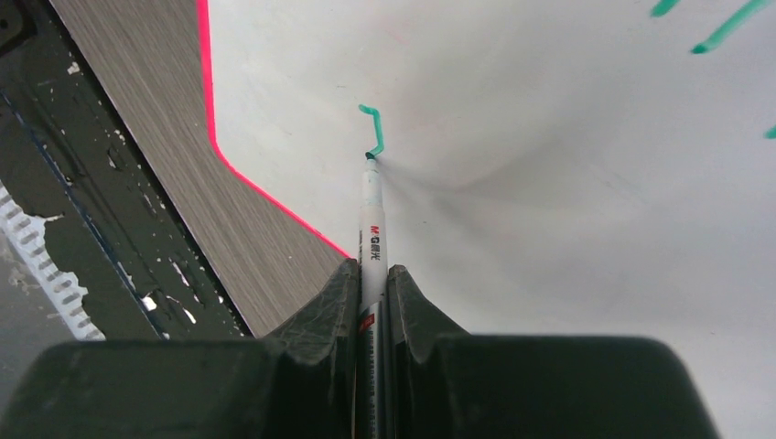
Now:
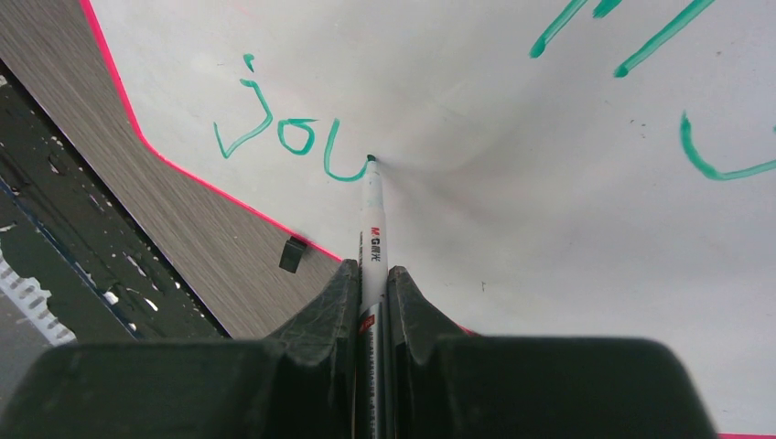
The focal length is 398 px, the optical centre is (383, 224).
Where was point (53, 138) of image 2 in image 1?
[116, 132]
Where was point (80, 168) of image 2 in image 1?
[139, 166]
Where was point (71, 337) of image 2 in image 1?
[101, 339]
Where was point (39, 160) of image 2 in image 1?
[98, 152]
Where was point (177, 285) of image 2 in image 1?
[220, 300]
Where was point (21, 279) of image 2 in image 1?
[59, 272]
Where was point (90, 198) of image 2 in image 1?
[144, 197]
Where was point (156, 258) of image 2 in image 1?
[202, 268]
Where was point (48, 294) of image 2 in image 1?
[85, 291]
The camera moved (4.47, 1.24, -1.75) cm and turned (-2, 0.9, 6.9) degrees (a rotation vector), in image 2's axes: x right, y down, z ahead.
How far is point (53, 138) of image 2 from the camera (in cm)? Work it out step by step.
Same point in image 1: (116, 132)
Lens distortion: small
Without the rotation = (116, 132) rotated by (2, -0.9, -6.9) degrees = (95, 150)
Shift in x = 95 - 53 = 42 px
Pixels from centre = 95 - 383 = -288 px
Depth = (focal length × move right - pixels from centre × move ahead) / shift = (398 × 4.47 - (-288) × (-1.75)) / 42 = (1779.06 - 504) / 42 = 1275.06 / 42 = 30.4 cm
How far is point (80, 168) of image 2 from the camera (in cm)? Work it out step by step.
Same point in image 1: (139, 166)
Lens distortion: small
Without the rotation = (139, 166) rotated by (2, -0.9, -6.9) degrees = (123, 182)
Shift in x = 123 - 80 = 43 px
Pixels from centre = 123 - 383 = -260 px
Depth = (focal length × move right - pixels from centre × move ahead) / shift = (398 × 4.47 - (-260) × (-1.75)) / 43 = (1779.06 - 455) / 43 = 1324.06 / 43 = 30.8 cm
